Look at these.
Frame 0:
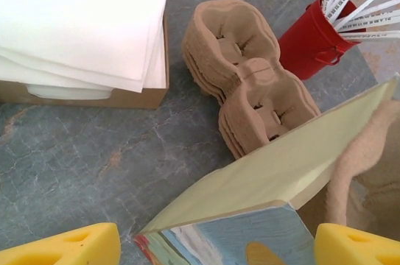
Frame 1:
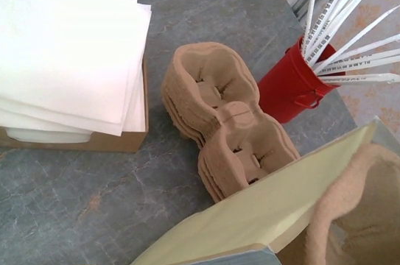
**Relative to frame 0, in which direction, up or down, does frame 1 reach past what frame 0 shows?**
Up.

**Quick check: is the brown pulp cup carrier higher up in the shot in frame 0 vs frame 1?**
Yes.

